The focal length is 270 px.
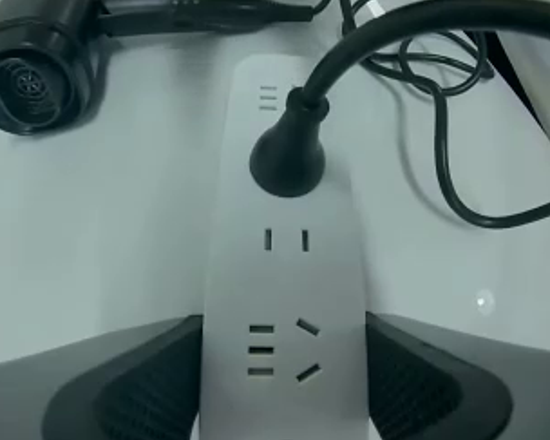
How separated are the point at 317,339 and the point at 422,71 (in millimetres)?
210

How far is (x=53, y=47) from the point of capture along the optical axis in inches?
3.63

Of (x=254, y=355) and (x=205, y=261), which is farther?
(x=205, y=261)

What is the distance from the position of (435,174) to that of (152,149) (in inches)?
6.44

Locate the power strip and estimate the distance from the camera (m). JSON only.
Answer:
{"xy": [279, 315], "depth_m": 0.084}

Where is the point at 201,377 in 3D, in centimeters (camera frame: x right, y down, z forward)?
(-2.2, 4.8, 7.7)

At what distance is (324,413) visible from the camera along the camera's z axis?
2.96 inches

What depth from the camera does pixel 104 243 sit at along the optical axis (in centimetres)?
11.9

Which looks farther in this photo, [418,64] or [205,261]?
[418,64]

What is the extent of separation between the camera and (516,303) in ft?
0.406

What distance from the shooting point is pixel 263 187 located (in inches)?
3.72

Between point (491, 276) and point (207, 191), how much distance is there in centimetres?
16.1

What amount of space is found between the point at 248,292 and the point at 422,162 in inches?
5.12

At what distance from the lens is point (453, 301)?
0.123m

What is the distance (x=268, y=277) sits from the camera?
0.087m

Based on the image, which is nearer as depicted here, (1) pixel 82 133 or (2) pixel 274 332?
(2) pixel 274 332

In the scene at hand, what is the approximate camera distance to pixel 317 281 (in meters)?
0.088

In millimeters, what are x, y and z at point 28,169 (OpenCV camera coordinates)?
(-145, -25, 126)
